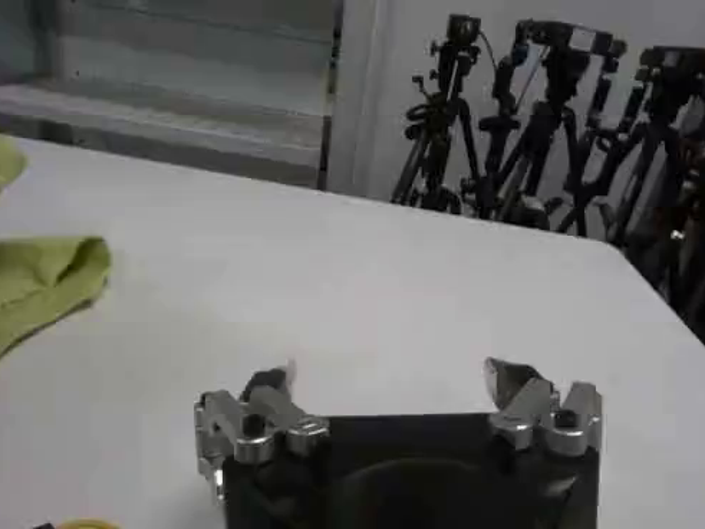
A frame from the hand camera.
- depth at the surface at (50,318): 34.3 cm
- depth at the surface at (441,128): 106.7 cm
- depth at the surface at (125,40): 142.3 cm
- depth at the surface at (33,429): 26.1 cm
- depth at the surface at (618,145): 122.9 cm
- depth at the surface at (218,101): 142.7 cm
